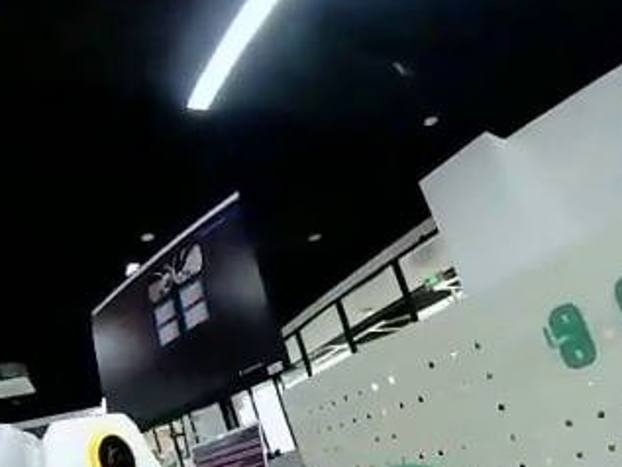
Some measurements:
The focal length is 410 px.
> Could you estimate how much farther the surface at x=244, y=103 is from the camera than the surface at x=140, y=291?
1.58 meters
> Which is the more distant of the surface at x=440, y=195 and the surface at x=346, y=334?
the surface at x=346, y=334
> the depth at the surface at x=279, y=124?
2.70 meters
